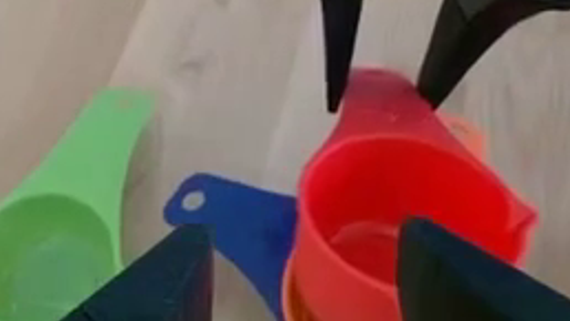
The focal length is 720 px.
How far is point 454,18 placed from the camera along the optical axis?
27.8 centimetres

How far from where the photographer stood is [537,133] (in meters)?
0.385

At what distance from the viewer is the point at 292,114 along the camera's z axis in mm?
380

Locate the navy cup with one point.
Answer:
(222, 209)

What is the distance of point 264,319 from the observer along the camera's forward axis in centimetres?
32.4

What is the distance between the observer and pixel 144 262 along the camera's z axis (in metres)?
0.087

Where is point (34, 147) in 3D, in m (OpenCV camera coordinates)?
(-0.128, -0.007, 0.357)

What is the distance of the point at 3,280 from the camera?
308 mm

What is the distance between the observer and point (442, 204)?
0.873ft

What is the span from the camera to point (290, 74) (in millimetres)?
392

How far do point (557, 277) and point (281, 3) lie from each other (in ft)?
0.685

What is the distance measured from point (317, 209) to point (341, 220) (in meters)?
0.019

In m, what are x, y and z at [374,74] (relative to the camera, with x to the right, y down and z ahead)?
(0.039, -0.038, 0.314)

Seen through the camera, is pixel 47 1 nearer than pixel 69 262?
No

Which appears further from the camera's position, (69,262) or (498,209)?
(69,262)

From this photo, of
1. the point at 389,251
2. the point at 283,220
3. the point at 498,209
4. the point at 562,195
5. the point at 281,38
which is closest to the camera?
the point at 498,209

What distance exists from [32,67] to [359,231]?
0.212 metres

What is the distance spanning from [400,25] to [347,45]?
153 millimetres
